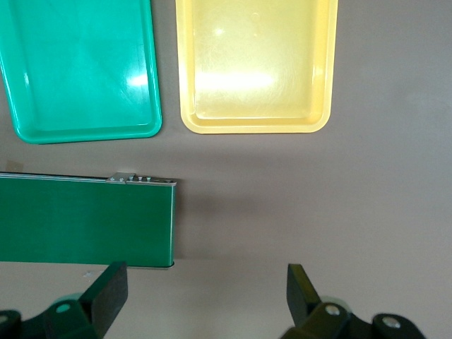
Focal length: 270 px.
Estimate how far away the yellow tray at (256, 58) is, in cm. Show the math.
Real size: about 26.5 cm
Opposite edges: (179, 66), (332, 66)
Size in pixels = 332 - 179 = 153 px
Depth = focal length * real size / size in pixels = 270 * 26.5 / 153 = 46.8 cm
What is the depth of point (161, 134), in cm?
50.4
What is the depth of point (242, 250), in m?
0.560
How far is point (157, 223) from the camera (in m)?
0.471
